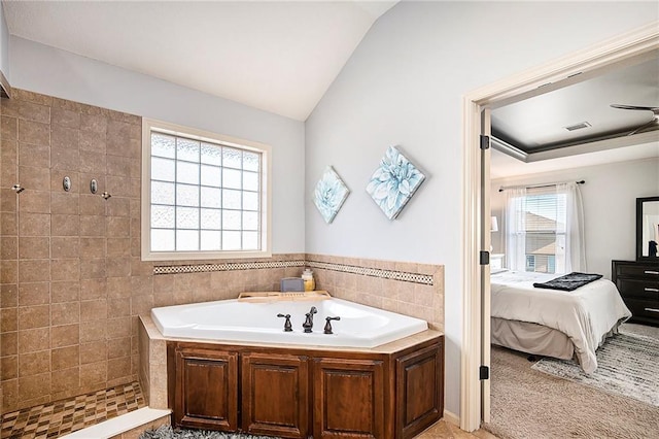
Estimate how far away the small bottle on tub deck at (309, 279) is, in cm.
342.2
